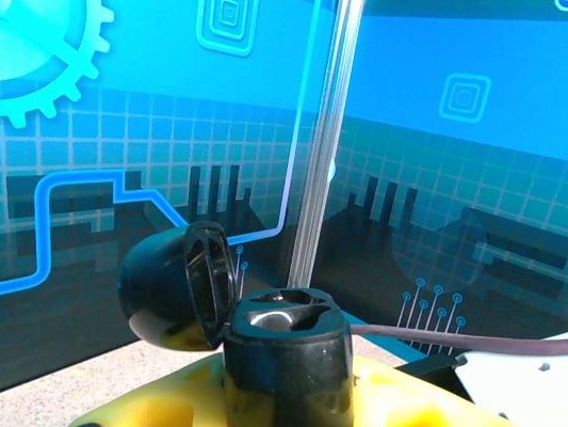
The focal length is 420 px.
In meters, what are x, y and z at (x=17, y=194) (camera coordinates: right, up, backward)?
(-0.323, 0.022, -0.501)

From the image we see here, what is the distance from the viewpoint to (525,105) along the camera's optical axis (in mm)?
651

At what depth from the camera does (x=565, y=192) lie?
628 millimetres

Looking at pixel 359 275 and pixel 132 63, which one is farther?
pixel 359 275

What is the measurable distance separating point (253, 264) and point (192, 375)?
79.6 centimetres

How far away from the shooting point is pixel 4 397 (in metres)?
0.534

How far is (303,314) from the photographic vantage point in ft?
0.249

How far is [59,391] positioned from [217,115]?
1.547 feet

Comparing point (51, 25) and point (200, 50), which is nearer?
point (51, 25)

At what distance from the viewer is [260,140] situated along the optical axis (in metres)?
0.778

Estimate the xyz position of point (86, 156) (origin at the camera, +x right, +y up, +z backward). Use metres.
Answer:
(-0.261, 0.075, -0.550)

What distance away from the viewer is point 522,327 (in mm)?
683

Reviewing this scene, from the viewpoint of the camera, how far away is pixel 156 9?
0.562 m

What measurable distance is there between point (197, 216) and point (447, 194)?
0.446m

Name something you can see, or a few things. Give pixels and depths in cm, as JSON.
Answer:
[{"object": "open black charging case", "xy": [286, 363], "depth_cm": 5.7}]

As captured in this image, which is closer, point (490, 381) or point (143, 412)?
point (143, 412)

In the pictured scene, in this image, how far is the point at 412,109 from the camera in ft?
2.538

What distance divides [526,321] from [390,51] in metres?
0.538
